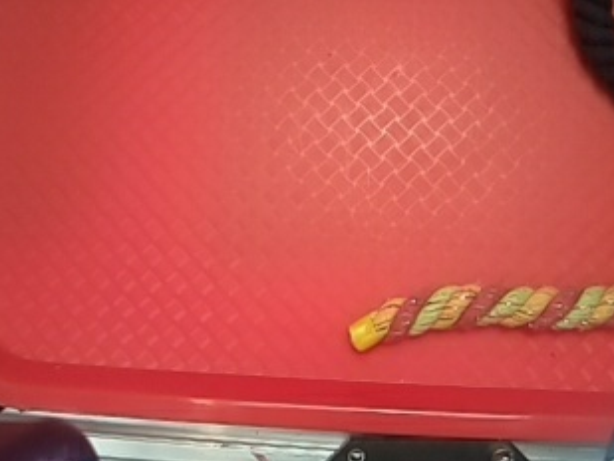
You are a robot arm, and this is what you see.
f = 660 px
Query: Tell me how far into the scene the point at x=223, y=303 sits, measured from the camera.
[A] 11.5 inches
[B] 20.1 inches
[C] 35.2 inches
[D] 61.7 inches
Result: [A]
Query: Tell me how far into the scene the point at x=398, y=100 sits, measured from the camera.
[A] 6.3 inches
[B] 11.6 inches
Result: [B]
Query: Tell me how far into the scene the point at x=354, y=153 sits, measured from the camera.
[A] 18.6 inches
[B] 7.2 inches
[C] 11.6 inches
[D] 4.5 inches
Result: [C]
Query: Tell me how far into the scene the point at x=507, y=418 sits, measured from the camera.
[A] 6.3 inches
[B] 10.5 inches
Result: [B]
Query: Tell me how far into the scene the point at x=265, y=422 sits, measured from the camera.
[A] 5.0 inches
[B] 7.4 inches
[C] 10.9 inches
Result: [C]
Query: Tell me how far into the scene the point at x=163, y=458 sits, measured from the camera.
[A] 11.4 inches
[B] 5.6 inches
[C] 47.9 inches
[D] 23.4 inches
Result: [A]
